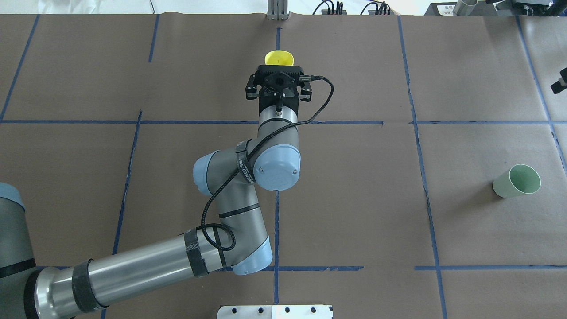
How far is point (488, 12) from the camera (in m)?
1.078
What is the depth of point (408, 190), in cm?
82.7
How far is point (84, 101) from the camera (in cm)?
91.6
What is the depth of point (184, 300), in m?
0.731
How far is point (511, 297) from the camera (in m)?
0.738
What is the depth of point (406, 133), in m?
0.890
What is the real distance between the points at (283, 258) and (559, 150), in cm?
82.6
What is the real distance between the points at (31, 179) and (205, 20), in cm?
69.2
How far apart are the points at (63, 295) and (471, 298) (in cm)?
83.2
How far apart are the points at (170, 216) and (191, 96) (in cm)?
36.2
